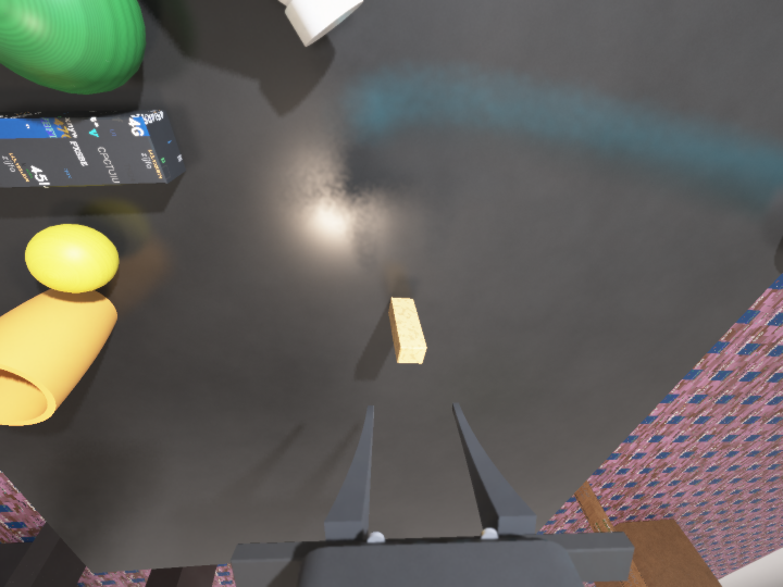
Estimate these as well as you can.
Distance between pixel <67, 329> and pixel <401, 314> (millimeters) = 205
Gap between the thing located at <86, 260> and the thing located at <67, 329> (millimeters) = 15
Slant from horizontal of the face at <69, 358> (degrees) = 88
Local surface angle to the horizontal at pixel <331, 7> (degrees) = 8
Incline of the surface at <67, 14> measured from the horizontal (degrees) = 37
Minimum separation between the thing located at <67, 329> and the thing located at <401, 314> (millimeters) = 192
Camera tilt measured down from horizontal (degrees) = 55
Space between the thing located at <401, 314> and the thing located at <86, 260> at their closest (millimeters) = 177
